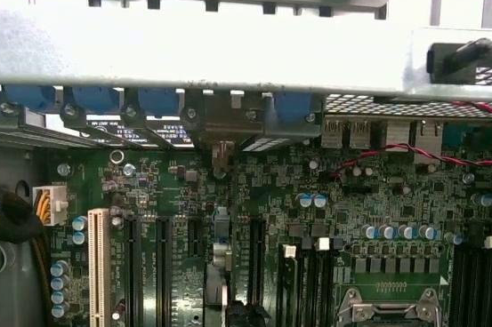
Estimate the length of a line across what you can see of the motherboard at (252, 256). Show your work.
Actual size ≈ 27.9 cm
Endpoints: (51, 254), (464, 260)
Size in pixels = √((464 - 51)² + (260 - 254)²) = 413 px
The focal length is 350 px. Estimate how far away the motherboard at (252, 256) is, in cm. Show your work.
Depth = focal length · actual size / size in pixels = 350 · 27.9 / 413 = 23.6 cm
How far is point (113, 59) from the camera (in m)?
0.077
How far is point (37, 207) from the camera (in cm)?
19.6
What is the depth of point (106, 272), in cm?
22.3
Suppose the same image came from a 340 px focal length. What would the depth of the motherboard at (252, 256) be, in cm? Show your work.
Depth = focal length · actual size / size in pixels = 340 · 27.9 / 413 = 23.0 cm
